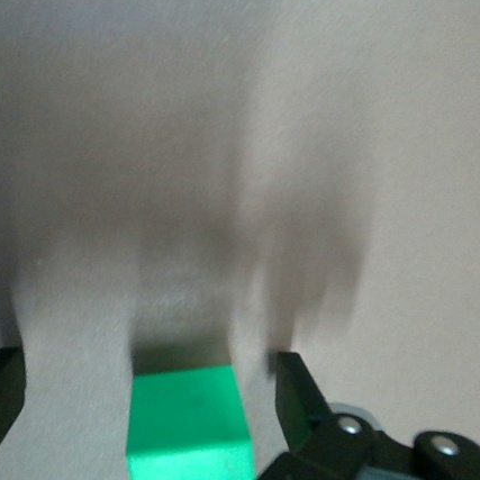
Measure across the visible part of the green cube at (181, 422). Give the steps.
Actual size ≈ 3.2 cm
Endpoints: (129, 422), (245, 422)
Apparent size = 245 - 129 = 116 px
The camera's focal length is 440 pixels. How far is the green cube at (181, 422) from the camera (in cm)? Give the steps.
Depth = focal length · actual size / apparent size = 440 · 3.2 / 116 = 12.1 cm
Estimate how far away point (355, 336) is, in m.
0.15
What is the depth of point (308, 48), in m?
0.12
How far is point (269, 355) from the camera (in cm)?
14.8
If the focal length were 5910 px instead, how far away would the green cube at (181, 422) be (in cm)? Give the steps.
Depth = focal length · actual size / apparent size = 5910 · 3.2 / 116 = 163.0 cm
